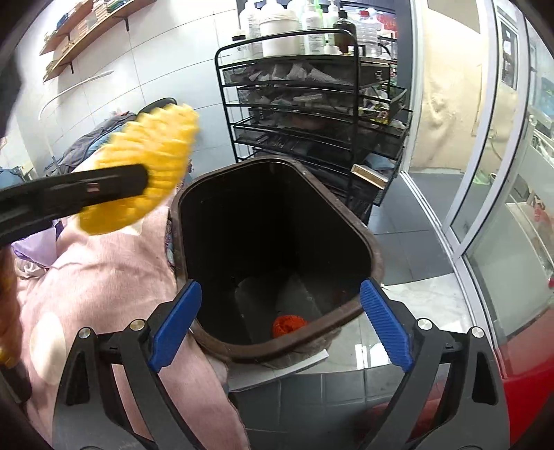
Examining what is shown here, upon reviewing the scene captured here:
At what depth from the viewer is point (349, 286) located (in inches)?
10.69

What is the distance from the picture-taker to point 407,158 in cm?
130.8

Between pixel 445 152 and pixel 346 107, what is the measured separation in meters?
1.393

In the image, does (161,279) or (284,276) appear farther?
(284,276)

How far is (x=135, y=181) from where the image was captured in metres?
0.094

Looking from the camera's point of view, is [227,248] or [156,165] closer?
[156,165]

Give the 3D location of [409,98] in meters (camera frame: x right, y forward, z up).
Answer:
(0.823, 1.006, 0.805)

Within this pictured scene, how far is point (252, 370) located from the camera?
385 millimetres

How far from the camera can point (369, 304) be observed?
0.097 m

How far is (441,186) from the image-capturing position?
48.73 inches

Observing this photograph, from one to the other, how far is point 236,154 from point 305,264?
0.540m

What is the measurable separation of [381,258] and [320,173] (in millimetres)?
446

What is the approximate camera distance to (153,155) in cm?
9.9

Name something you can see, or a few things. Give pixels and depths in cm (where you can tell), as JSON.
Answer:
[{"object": "brown plastic trash bin", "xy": [277, 249], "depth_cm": 50.6}, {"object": "orange net", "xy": [289, 325]}]

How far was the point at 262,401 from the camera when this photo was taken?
552 millimetres

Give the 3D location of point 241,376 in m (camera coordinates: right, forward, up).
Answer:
(-0.089, 0.377, -0.338)

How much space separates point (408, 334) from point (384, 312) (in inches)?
0.72

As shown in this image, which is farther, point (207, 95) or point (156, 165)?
point (207, 95)
